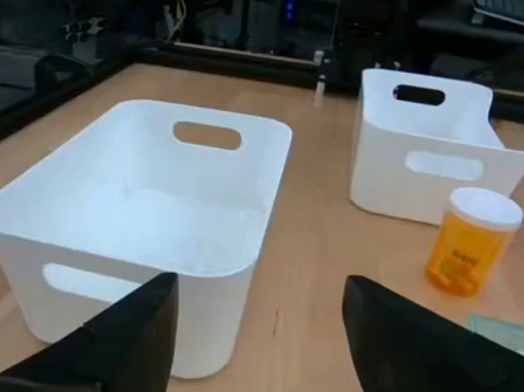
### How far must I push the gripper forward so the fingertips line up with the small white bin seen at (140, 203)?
26.4 cm

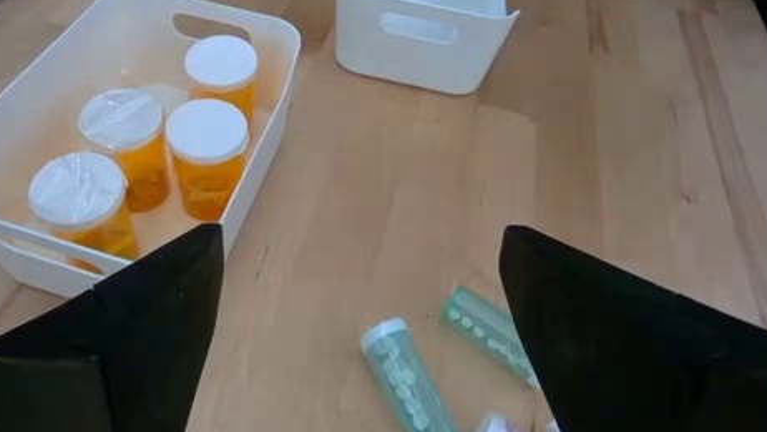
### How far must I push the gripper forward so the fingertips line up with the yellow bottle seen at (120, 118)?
19.6 cm

